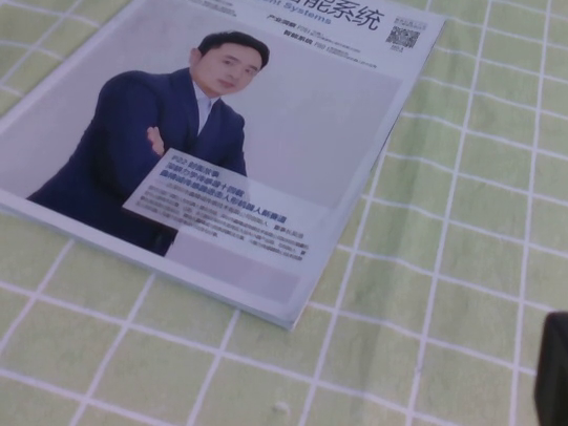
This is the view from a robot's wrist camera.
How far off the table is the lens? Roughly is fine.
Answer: It's 0.30 m up.
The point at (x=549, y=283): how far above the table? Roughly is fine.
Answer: Its height is 0.00 m.
